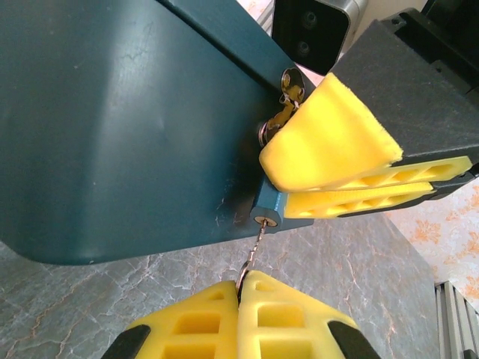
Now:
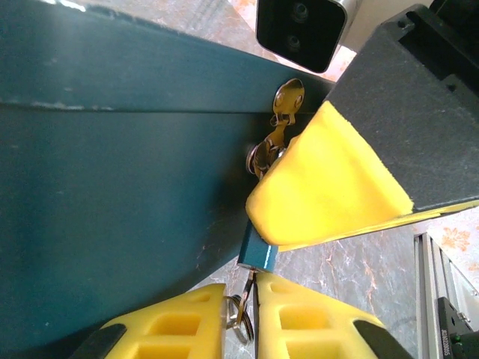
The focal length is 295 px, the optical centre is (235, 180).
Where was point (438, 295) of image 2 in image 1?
[463, 347]
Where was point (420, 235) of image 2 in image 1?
[442, 284]
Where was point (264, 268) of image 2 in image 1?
moved
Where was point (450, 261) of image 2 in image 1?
[476, 313]
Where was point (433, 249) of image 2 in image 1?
[457, 299]
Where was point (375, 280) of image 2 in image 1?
[394, 324]
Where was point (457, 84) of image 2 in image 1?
moved
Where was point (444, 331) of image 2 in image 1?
out of view
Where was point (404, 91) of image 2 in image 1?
moved
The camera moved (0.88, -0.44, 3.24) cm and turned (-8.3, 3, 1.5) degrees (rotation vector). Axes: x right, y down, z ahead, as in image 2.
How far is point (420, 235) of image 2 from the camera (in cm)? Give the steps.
Same point in image 1: (442, 284)
Lens distortion: small
With the camera's turn undone = (442, 284) rotated by (8.3, -3, -1.5) degrees = (415, 231)
Parallax in x = 415 - 420 = -5 px, too small to triangulate
Estimated depth ≈ 63.0 cm
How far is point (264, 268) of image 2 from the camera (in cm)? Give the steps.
Same point in image 1: it moved, so can't triangulate
Estimated depth ≈ 8.4 cm
